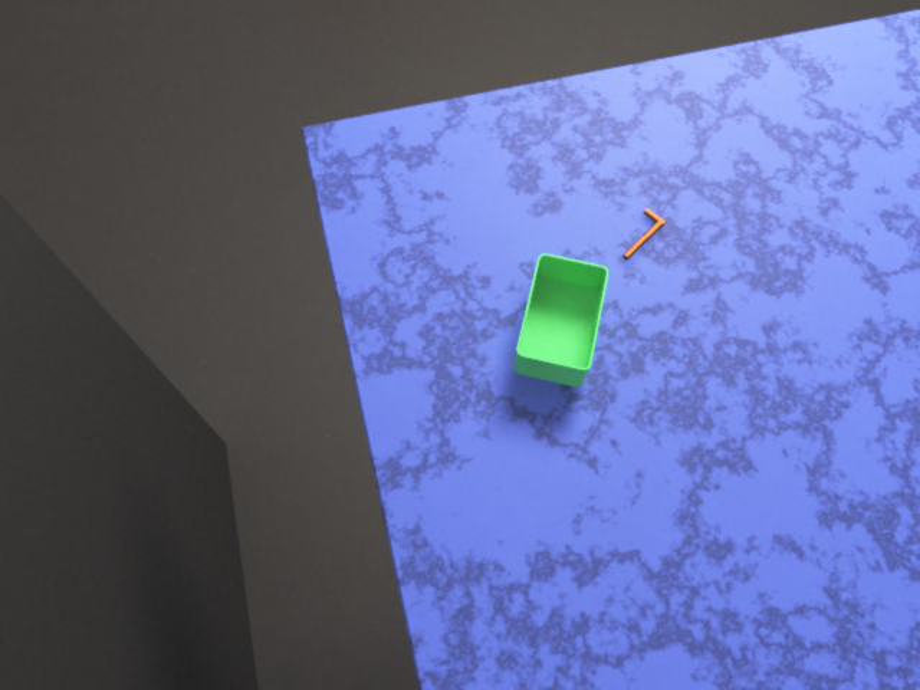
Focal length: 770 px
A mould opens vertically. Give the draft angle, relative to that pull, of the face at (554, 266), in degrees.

0

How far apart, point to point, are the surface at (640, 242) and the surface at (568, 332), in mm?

121

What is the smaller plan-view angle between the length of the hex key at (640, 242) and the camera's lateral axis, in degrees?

46

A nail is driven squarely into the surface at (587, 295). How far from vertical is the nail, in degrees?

1

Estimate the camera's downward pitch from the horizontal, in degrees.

66

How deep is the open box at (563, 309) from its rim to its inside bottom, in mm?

38

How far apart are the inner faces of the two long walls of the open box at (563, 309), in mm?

61

